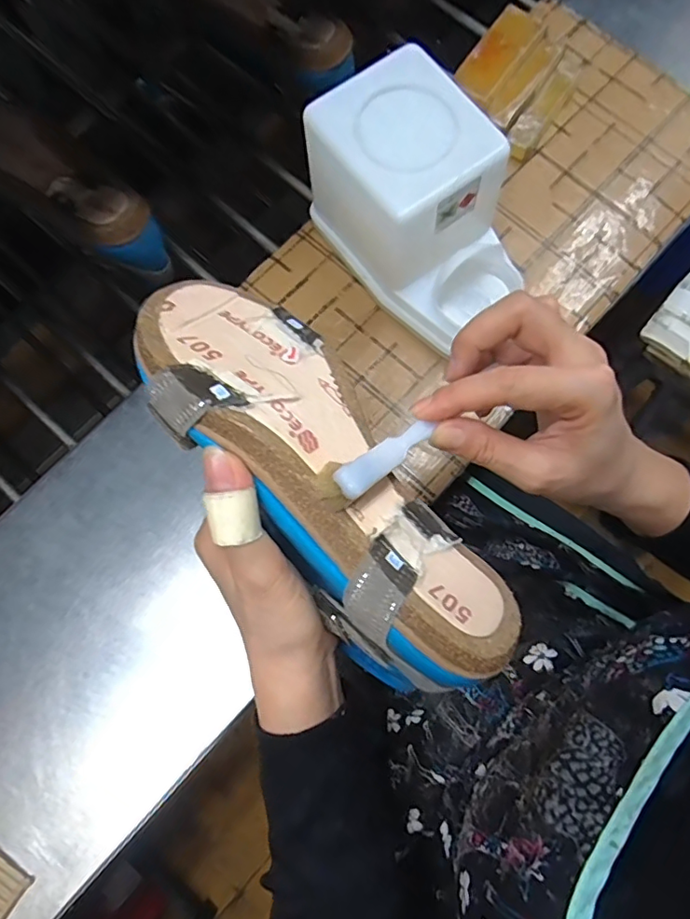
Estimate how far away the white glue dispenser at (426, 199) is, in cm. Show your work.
Edges: (329, 91), (511, 293)
Real size: about 19.7 cm
Size in the image = sqrt((511 - 329)^2 + (293 - 91)^2) = 272 px
Focal length: about 540 px
Depth = focal length * real size / size in the image = 540 * 19.7 / 272 = 39.1 cm
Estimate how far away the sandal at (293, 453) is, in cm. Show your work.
Edges: (166, 285), (481, 682)
Real size: about 23.2 cm
Size in the image = sqrt((481 - 166)^2 + (682 - 285)^2) = 507 px
Depth = focal length * real size / size in the image = 540 * 23.2 / 507 = 24.7 cm
